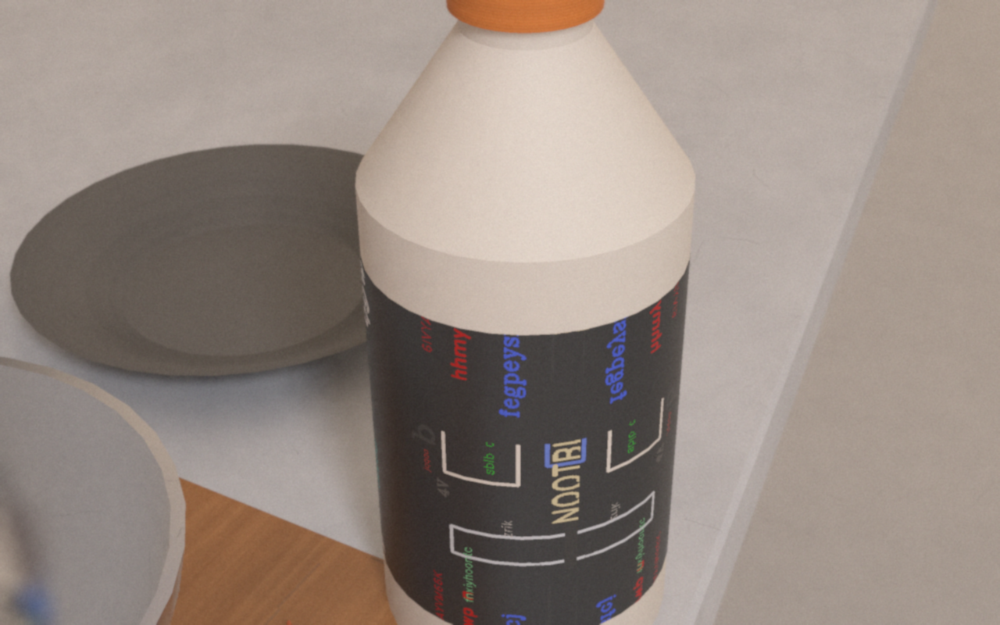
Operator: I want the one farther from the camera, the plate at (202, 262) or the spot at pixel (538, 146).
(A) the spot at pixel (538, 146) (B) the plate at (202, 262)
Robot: (B) the plate at (202, 262)
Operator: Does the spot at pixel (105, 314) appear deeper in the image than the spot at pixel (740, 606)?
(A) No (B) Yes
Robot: (A) No
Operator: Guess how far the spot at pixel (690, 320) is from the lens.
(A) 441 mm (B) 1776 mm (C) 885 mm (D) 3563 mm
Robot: (A) 441 mm
